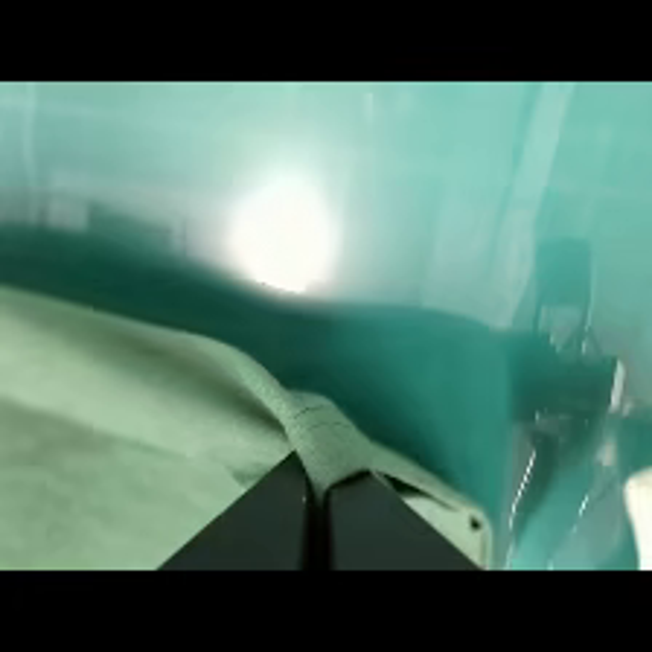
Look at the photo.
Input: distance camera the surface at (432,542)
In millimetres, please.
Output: 110
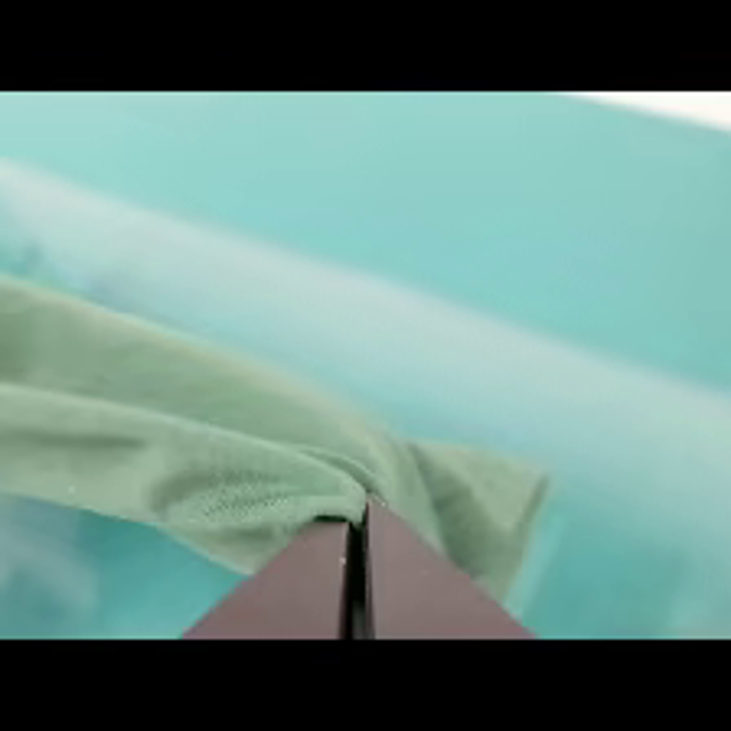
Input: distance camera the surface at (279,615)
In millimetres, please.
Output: 110
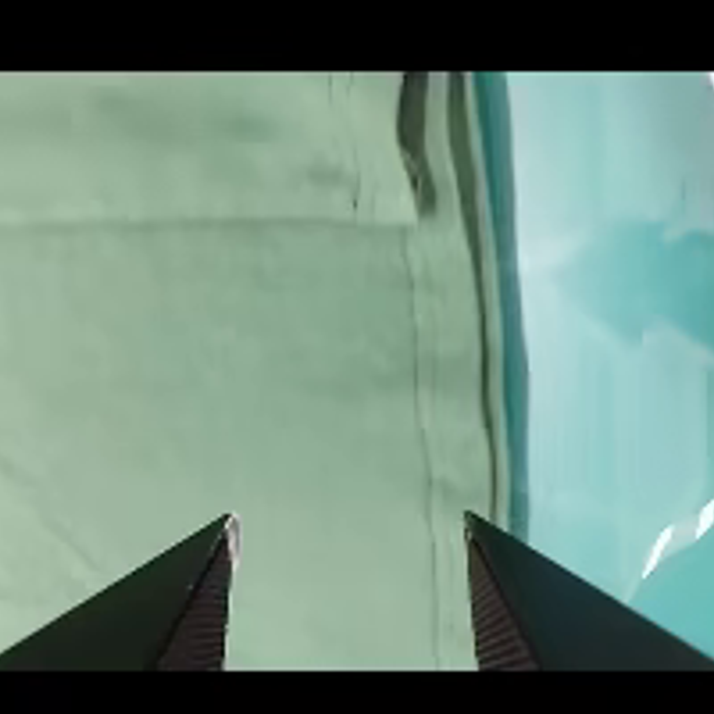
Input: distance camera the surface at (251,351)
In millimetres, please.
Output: 304
